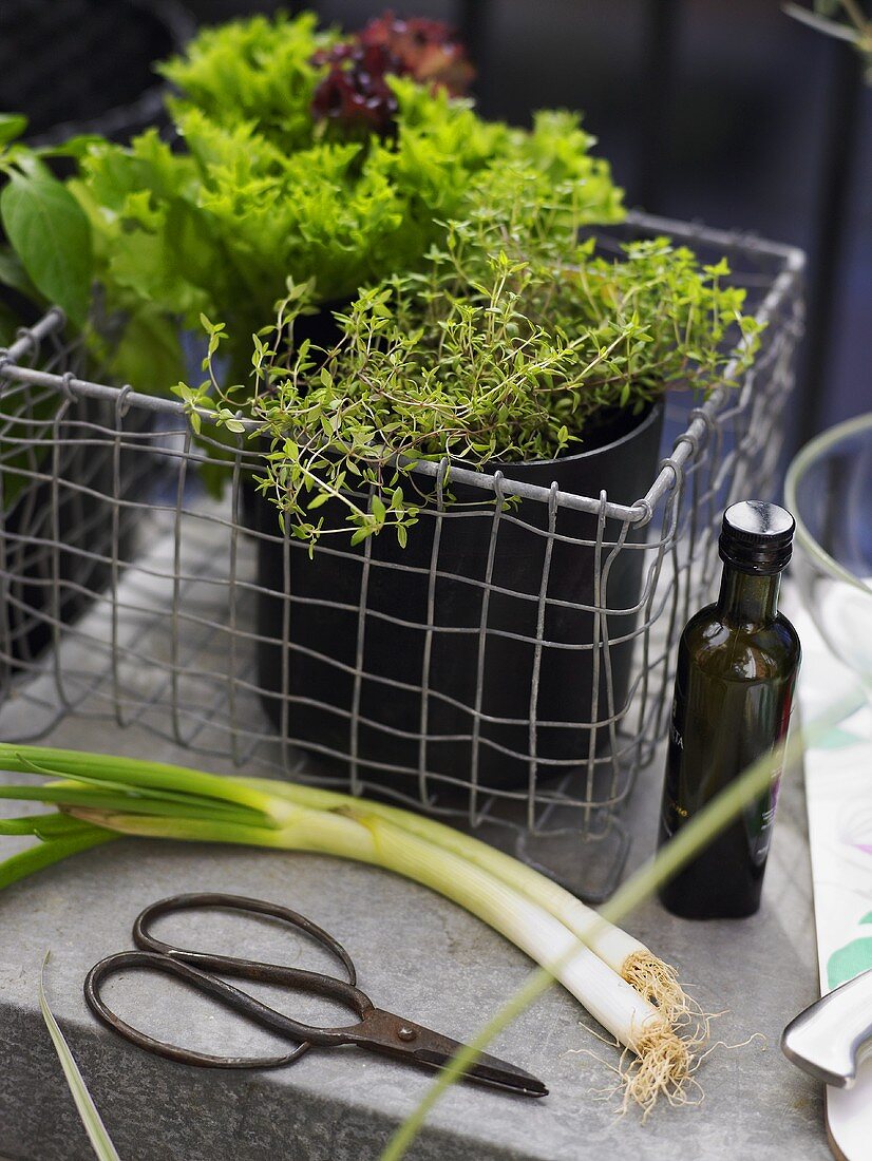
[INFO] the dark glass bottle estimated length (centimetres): 15.8
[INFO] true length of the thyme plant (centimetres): 21.4
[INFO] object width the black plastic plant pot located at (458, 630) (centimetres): 16.0
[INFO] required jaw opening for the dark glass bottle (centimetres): 4.3
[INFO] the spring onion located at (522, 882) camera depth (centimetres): 78.2
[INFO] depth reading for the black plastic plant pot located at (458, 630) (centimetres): 75.3
